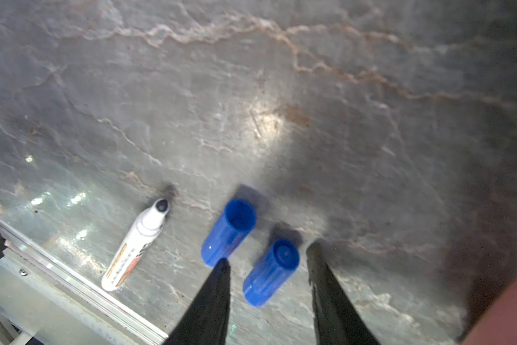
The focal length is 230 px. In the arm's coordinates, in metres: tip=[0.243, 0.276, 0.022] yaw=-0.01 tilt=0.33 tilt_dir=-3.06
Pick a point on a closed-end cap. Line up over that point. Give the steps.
Closed-end cap: pixel (270, 272)
Spot straight below the gripper: (268, 271)
Offset right in the image ≈ 0.001 m
Offset up in the image ≈ 0.000 m
Image right, in the arm's axes = (cos(yaw), sin(yaw)) = (cos(-0.01), sin(-0.01)) = (1.000, -0.010)
Image up, in the arm's axes = (-sin(yaw), cos(yaw)) = (0.010, 1.000)
Move = offset right · image right + offset up · image up = 0.001 · (1.000, -0.010) + 0.000 · (0.010, 1.000) = (0.001, 0.000) m
New position = tip + move = (0.243, 0.276) + (0.001, 0.000) = (0.244, 0.276) m
Distance to move = √(0.001² + 0.000²) = 0.001 m
Lined up to begin with (within 0.02 m)? 0.001 < 0.02, so yes
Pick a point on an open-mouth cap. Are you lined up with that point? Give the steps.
Open-mouth cap: pixel (228, 231)
Spot straight below the gripper: (268, 271)
Offset right in the image ≈ -0.017 m
Offset up in the image ≈ 0.016 m
Image right, in the arm's axes = (cos(yaw), sin(yaw)) = (cos(-0.01), sin(-0.01)) = (1.000, -0.010)
Image up, in the arm's axes = (-sin(yaw), cos(yaw)) = (0.010, 1.000)
Move = offset right · image right + offset up · image up = -0.017 · (1.000, -0.010) + 0.016 · (0.010, 1.000) = (-0.017, 0.016) m
New position = tip + move = (0.243, 0.276) + (-0.017, 0.016) = (0.226, 0.292) m
Distance to move = √((-0.017)² + 0.016²) = 0.023 m
Lined up (within 0.02 m)? 0.023 ≥ 0.02, so no
